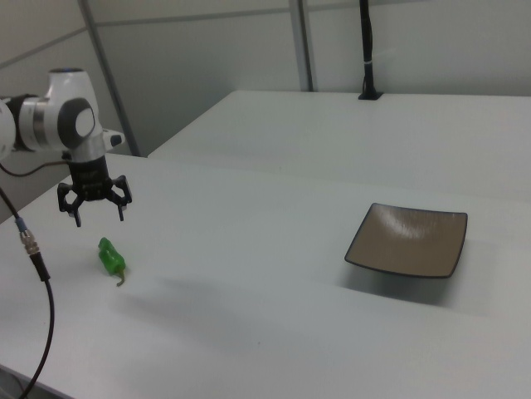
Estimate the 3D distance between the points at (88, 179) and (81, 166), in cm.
3.2
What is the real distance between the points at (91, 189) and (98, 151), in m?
0.100
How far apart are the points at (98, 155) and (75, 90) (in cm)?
14.6
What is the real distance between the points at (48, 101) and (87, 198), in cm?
26.1
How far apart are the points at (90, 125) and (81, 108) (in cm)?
3.9
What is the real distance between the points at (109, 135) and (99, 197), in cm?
14.1
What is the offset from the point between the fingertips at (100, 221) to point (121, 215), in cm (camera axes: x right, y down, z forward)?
5.0, -1.4, -0.8
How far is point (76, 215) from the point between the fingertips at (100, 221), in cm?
5.5
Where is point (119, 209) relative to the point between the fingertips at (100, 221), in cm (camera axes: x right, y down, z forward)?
4.7, -2.9, -1.7
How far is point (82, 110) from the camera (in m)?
0.929
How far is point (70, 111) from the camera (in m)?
0.906
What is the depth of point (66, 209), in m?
1.104
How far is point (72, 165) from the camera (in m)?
1.045
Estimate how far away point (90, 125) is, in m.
0.963
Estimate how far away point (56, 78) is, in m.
0.944
